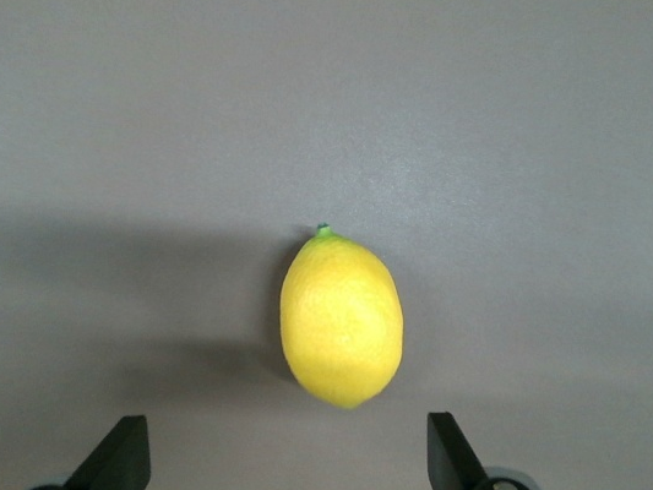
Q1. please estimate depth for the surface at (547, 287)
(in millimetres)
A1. 277 mm from the camera.

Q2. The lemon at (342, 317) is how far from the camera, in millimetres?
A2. 209 mm, roughly.

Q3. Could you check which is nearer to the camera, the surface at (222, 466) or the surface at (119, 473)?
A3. Pretty sure it's the surface at (119, 473).

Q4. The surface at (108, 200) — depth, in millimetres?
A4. That's 255 mm.

